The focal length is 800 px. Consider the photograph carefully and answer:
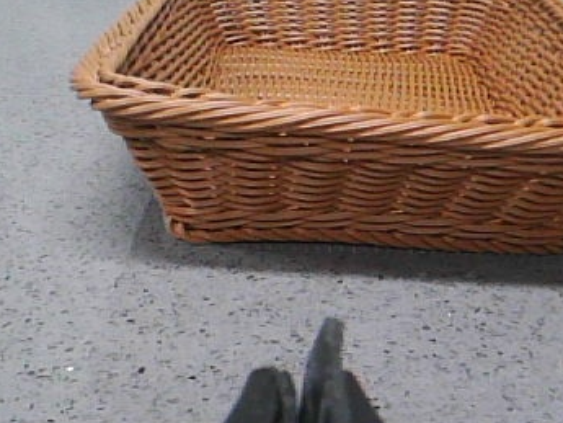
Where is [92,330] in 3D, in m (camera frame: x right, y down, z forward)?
(-0.061, 0.038, 0.259)

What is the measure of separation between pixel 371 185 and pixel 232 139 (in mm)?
53

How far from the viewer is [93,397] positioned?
22.9cm

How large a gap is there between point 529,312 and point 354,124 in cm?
9.4

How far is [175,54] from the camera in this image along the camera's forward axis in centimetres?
42.0

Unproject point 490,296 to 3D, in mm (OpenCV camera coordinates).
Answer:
(77, 31, 293)

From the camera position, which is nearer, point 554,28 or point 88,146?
point 88,146

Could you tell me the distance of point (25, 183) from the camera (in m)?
0.360

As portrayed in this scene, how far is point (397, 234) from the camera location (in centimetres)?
31.2

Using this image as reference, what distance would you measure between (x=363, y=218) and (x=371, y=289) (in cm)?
2.9

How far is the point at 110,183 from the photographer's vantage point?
0.365 metres

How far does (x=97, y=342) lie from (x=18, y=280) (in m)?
0.049

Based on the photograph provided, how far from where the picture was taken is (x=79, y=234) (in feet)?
1.048

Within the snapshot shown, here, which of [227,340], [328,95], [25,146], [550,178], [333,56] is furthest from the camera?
[333,56]

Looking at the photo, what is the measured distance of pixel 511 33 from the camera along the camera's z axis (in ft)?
1.662

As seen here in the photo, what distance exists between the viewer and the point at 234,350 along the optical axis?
9.97 inches

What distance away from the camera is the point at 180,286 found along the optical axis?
0.287 m

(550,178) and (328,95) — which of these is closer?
(550,178)

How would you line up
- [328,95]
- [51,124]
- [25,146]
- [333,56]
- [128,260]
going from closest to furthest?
[128,260]
[25,146]
[51,124]
[328,95]
[333,56]

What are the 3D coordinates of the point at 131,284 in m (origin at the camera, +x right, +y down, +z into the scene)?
(-0.053, 0.026, 0.287)

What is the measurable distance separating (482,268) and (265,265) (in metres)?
0.086

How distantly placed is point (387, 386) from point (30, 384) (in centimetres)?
10.5
